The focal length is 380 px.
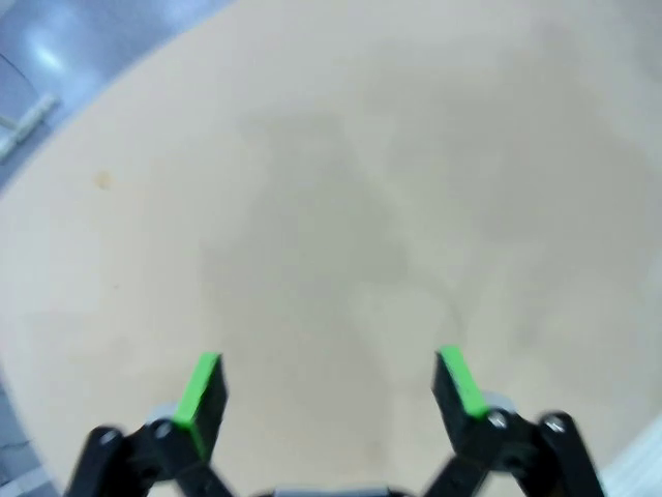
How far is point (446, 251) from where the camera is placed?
0.918 feet

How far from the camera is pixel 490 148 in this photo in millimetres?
283

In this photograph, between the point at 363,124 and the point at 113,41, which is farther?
the point at 113,41

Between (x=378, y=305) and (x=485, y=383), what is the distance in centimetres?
10.8

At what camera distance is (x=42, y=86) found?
4.565 ft

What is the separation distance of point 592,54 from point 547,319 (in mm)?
279

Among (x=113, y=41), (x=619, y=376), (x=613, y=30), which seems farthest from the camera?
(x=113, y=41)

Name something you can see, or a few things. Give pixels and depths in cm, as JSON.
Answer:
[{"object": "bare tan table", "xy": [342, 187], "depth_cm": 29.0}]

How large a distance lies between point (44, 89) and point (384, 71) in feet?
6.521

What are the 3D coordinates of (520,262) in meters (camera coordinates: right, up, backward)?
(0.152, -0.006, -0.274)

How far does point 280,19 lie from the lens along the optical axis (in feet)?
1.020

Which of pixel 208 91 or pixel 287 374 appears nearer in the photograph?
pixel 287 374

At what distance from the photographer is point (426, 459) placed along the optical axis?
0.877 ft

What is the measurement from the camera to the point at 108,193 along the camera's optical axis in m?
0.309

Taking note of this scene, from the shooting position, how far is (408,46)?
0.973 feet

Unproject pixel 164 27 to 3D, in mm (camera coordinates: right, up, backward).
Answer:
(-735, 1009, -1338)

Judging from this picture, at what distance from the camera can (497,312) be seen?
27.3cm

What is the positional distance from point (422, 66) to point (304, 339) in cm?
25.0
